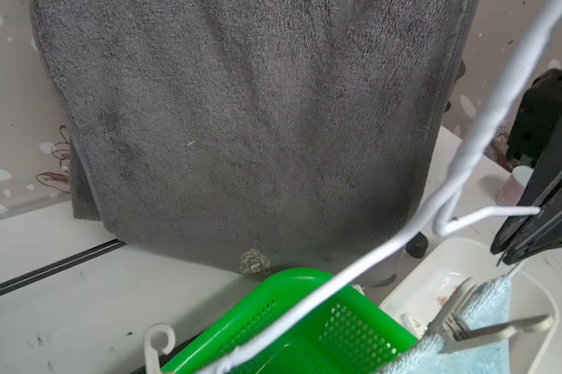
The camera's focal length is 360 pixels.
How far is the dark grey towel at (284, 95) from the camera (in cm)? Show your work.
True span ≈ 36.0 cm
Edges: (47, 66), (441, 115)
Span in pixels = √((441 - 47)² + (115 - 66)²) = 397 px
Distance from the camera = focal length × true span / span in pixels = 360 × 36.0 / 397 = 32.6 cm
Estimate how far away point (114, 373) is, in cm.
40.8
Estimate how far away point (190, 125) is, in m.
0.381
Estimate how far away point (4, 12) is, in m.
0.438
